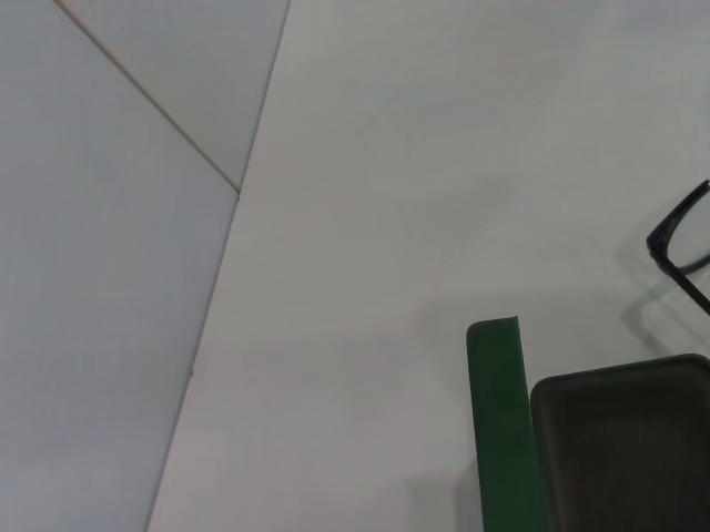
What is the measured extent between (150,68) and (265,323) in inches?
6.68

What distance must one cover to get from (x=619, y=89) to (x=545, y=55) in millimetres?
59

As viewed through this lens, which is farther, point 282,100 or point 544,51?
point 282,100

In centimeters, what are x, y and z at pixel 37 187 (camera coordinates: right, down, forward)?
(-14.8, -3.9, 32.6)

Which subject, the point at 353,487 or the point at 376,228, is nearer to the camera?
the point at 353,487

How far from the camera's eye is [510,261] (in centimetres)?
35.8

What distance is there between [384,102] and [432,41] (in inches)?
2.29

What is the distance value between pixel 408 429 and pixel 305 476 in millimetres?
59

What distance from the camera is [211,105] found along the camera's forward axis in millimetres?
465

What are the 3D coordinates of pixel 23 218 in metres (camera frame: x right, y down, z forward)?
(-0.150, -0.023, 0.317)

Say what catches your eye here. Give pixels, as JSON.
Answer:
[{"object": "case", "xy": [494, 421]}]

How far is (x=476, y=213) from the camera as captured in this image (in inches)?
15.14

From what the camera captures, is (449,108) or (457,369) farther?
(449,108)

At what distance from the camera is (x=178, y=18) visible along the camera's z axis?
0.444 metres

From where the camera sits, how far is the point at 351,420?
1.152ft

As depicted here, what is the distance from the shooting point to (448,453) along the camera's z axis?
1.043 ft

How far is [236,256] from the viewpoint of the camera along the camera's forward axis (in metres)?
0.455

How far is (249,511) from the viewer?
0.350 metres
